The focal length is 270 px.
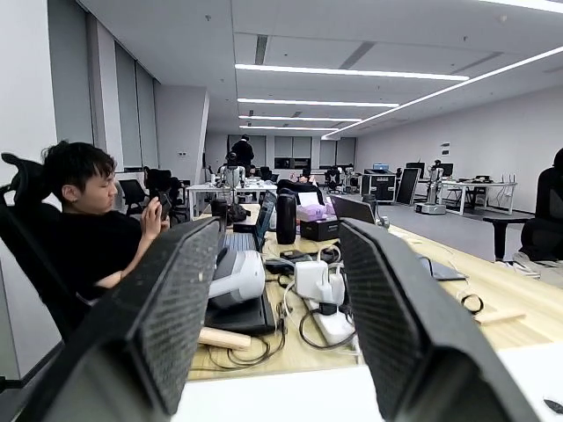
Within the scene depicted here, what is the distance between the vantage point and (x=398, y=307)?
0.06 meters

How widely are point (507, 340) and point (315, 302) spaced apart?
0.39m

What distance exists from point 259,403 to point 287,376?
64 millimetres

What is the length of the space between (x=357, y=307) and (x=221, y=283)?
0.53m

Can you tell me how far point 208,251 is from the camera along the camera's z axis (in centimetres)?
9.0

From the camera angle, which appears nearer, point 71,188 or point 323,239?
point 71,188

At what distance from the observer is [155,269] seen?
0.213ft

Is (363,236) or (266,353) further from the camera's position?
(266,353)

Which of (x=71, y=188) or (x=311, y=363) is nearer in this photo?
(x=311, y=363)

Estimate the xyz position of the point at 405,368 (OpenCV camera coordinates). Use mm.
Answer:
(26, 31, 55)

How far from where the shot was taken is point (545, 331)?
565mm

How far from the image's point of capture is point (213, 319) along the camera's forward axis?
57.3 centimetres

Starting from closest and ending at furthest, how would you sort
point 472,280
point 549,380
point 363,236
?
point 363,236
point 549,380
point 472,280

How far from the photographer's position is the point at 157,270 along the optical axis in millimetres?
65

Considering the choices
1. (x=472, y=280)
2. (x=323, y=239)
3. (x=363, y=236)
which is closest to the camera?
(x=363, y=236)

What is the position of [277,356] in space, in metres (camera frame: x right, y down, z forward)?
(-0.004, 0.258, 0.494)

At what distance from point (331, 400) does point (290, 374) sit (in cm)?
7.6

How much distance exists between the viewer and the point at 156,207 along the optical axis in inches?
41.01

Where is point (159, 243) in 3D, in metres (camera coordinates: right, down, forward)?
(-0.033, 0.007, 0.074)

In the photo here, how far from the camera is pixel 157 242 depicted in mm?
75

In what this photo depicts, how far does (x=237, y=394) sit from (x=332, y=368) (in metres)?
0.16

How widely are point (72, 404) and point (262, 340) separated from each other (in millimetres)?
534

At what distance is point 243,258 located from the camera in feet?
2.11
